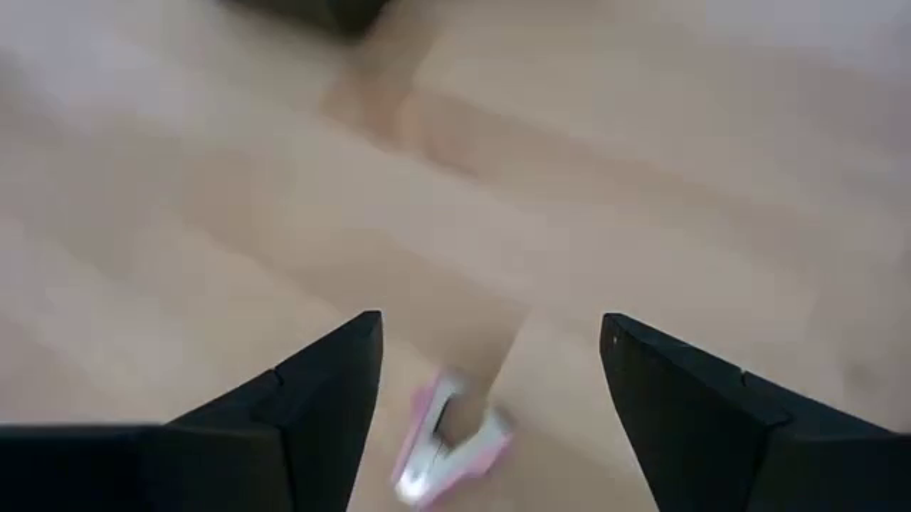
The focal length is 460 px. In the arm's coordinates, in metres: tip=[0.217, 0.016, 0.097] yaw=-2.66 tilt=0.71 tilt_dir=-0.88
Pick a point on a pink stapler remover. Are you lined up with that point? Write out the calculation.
Pink stapler remover: at (434, 464)
Spot straight below the gripper: (520, 372)
Error right in the picture: about -0.038 m
Error up in the picture: about -0.039 m
Picture right, in the arm's axes = (cos(yaw), sin(yaw)) = (cos(-2.66), sin(-2.66)) = (-0.886, -0.463)
Picture up, in the arm's axes = (-sin(yaw), cos(yaw)) = (0.463, -0.886)
Move = error right * picture right + error up * picture up = -0.038 * (-0.886, -0.463) + (-0.039) * (0.463, -0.886) = (0.016, 0.052) m
Target = tip + move = (0.217, 0.016) + (0.016, 0.052) = (0.233, 0.068) m
Length of the move = sqrt(0.016^2 + 0.052^2) = 0.054 m
Lined up (within 0.02 m)? 0.054 >= 0.02, so no
